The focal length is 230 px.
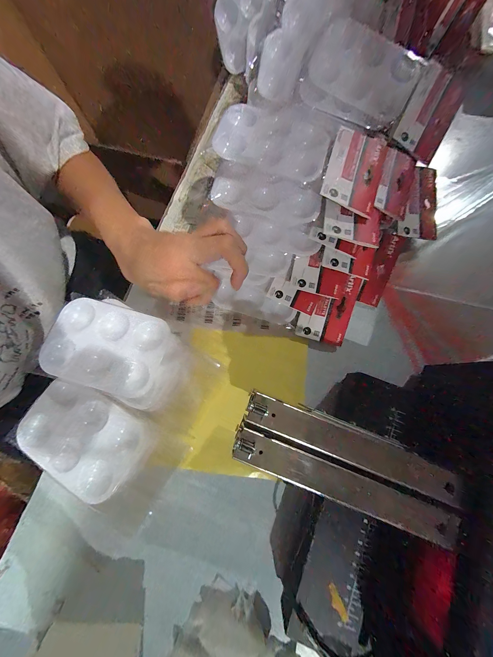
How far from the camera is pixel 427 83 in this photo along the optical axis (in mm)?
277

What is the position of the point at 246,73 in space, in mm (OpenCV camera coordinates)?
(0, -432, 388)

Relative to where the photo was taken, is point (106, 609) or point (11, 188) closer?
point (11, 188)

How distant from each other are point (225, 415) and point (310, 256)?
22.9cm

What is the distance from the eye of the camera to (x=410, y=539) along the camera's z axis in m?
0.21

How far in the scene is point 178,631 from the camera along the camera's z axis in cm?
25.1

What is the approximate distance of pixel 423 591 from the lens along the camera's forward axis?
7.77 inches

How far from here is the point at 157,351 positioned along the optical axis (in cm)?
24.5

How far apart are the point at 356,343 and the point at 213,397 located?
207 mm

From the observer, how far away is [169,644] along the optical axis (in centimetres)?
24.9

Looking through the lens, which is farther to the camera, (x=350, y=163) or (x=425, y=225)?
(x=425, y=225)

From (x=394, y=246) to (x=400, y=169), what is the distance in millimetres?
91

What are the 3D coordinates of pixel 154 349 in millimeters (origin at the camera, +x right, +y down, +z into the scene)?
(-98, 22, 244)

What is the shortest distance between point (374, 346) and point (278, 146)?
0.896 feet

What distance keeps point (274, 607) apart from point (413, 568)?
158 mm

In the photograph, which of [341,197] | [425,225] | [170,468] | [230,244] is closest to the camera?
[230,244]

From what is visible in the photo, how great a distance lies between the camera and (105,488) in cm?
22.8

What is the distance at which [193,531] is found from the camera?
273 mm

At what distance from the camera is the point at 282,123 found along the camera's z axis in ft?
0.86

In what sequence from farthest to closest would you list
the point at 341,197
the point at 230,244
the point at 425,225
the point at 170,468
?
the point at 425,225 > the point at 170,468 > the point at 341,197 > the point at 230,244

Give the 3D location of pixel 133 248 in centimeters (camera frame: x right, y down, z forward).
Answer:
(-10.6, -7.5, 21.5)

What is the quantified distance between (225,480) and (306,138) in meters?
0.42

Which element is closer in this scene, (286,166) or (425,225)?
(286,166)
